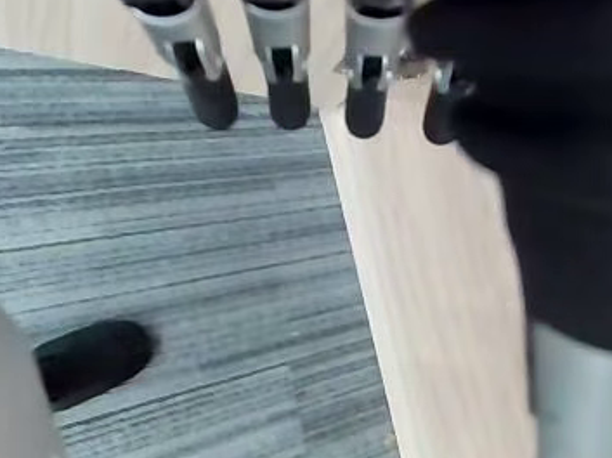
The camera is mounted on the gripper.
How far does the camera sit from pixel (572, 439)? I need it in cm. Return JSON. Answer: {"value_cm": 6.2}
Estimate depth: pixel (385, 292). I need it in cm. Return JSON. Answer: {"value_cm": 62.6}
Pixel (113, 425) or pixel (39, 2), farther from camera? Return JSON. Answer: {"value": "pixel (113, 425)"}
